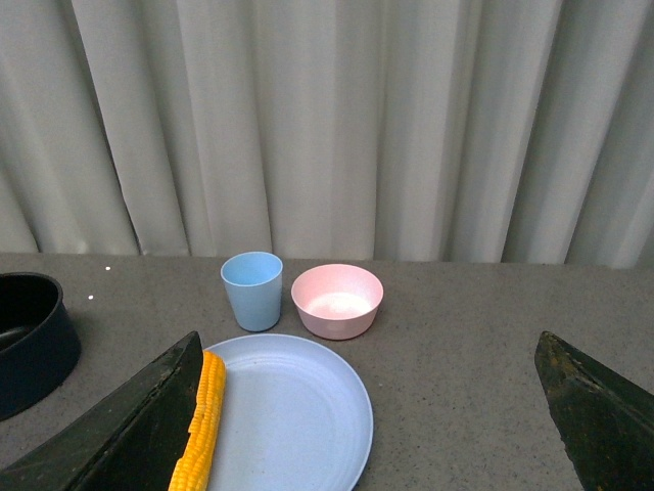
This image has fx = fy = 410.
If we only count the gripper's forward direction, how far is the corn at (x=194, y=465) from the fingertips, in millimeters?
120 mm

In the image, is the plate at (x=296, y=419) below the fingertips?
yes

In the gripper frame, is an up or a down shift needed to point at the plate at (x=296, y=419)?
down

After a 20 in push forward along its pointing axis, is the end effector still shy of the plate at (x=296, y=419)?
no

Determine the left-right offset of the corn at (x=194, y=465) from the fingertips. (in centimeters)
11.6 cm to the left

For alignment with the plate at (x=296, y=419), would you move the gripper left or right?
left

